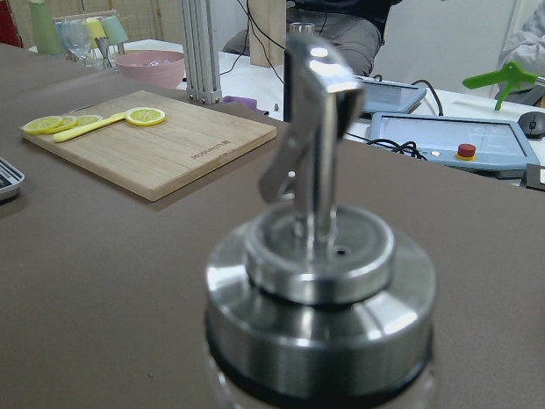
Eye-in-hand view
Measured from the camera, pixel (441,385) is 11 inches away.
Measured from the camera, pixel (540,65) is 45 inches away.
Measured from the camera, pixel (233,343) is 6 inches away.
Measured from the camera, pixel (192,362) is 11 inches away.
Measured from the camera, pixel (427,119) is 34 inches away.
Measured from the camera, pixel (366,113) is 37 inches away.
The 3D distance between pixel (427,119) and pixel (441,385) comes to 28 inches.
